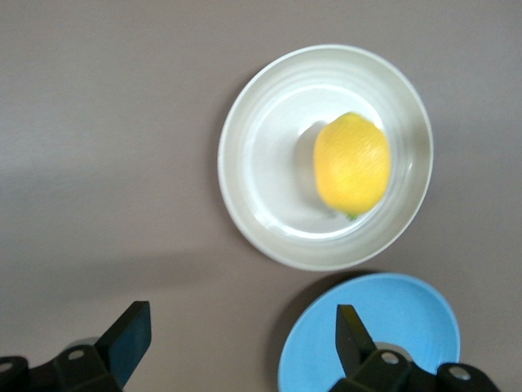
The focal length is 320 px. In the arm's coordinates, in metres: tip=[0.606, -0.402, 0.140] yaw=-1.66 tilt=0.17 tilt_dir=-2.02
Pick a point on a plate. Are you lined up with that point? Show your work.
Plate: at (316, 83)
Going straight down, the gripper lands at: (230, 244)
Error right in the picture ~ 0.082 m
Error up in the picture ~ 0.146 m
Picture right, in the arm's axes = (cos(yaw), sin(yaw)) = (cos(-1.66), sin(-1.66)) = (-0.089, -0.996)
Picture up, in the arm's axes = (-sin(yaw), cos(yaw)) = (0.996, -0.089)
Move = error right * picture right + error up * picture up = 0.082 * (-0.089, -0.996) + 0.146 * (0.996, -0.089) = (0.138, -0.095) m
New position = tip + move = (0.606, -0.402) + (0.138, -0.095) = (0.744, -0.497) m
Distance to move = sqrt(0.138**2 + (-0.095)**2) = 0.168 m
Lined up (within 0.02 m)? 0.168 >= 0.02, so no
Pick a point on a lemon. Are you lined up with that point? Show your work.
Lemon: at (352, 159)
Going straight down, the gripper lands at: (230, 244)
Error right in the picture ~ 0.091 m
Error up in the picture ~ 0.078 m
Picture right, in the arm's axes = (cos(yaw), sin(yaw)) = (cos(-1.66), sin(-1.66)) = (-0.089, -0.996)
Picture up, in the arm's axes = (-sin(yaw), cos(yaw)) = (0.996, -0.089)
Move = error right * picture right + error up * picture up = 0.091 * (-0.089, -0.996) + 0.078 * (0.996, -0.089) = (0.070, -0.098) m
New position = tip + move = (0.606, -0.402) + (0.070, -0.098) = (0.676, -0.500) m
Distance to move = sqrt(0.070**2 + (-0.098)**2) = 0.120 m
Lined up (within 0.02 m)? 0.120 >= 0.02, so no
